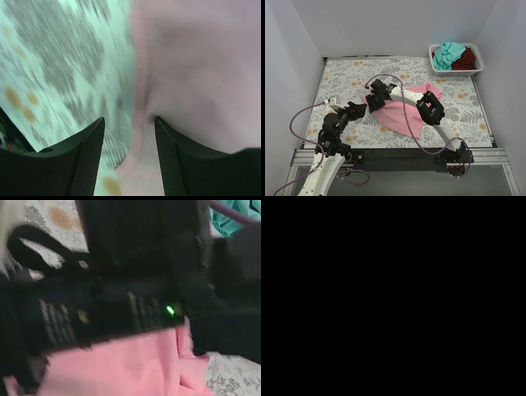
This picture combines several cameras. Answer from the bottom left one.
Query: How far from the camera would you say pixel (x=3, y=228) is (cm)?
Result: around 25.4 cm
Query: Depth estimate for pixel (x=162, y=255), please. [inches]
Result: around 9.4 in
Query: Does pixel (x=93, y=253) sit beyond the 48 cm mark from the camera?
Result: no
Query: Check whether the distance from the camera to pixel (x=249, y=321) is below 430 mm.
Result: yes
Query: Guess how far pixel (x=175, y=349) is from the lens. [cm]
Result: around 57.8 cm
